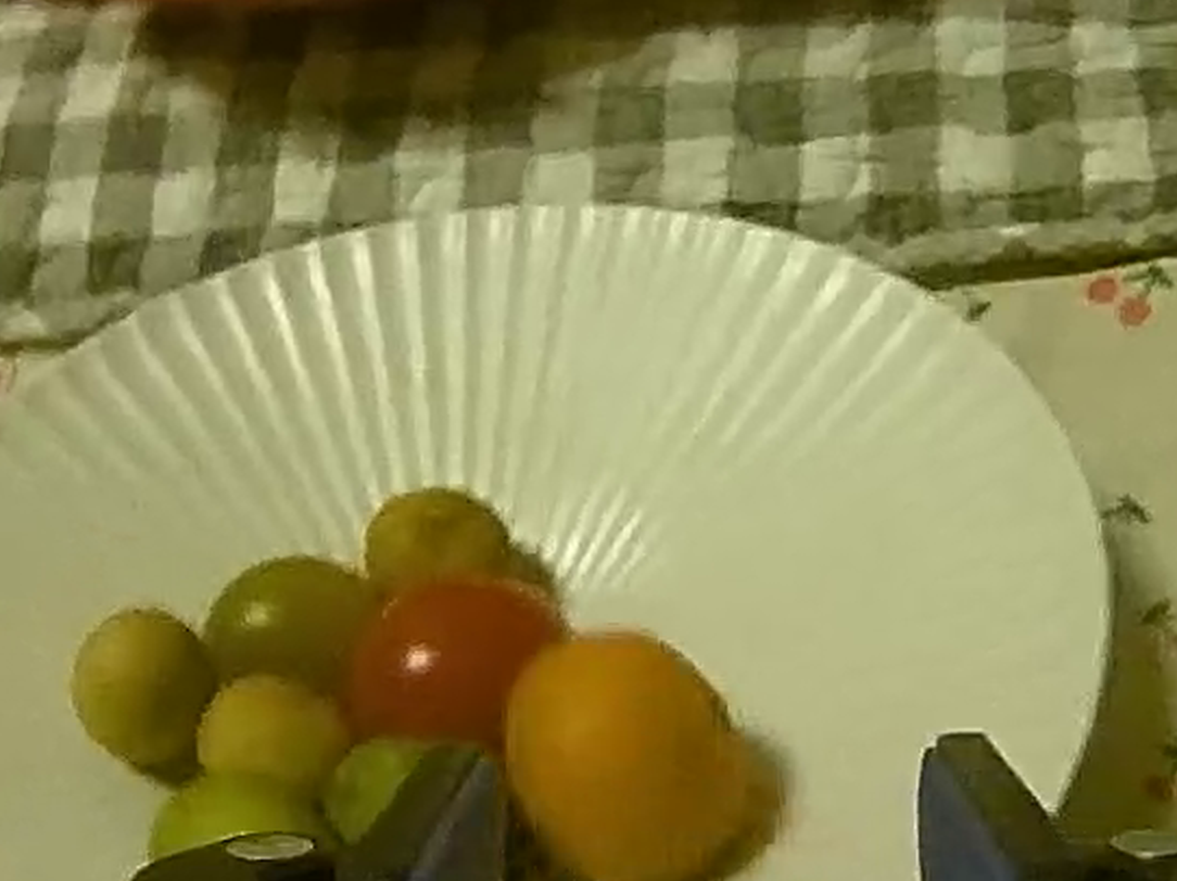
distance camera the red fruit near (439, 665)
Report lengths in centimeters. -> Approx. 24.3 cm.
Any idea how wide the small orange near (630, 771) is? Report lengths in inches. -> Approx. 1.2 in.
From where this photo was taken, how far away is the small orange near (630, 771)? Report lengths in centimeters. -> Approx. 21.5 cm.
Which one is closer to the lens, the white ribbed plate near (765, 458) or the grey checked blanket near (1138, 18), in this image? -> The white ribbed plate.
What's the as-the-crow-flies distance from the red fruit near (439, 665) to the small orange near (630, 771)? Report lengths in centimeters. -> Approx. 4.3 cm.
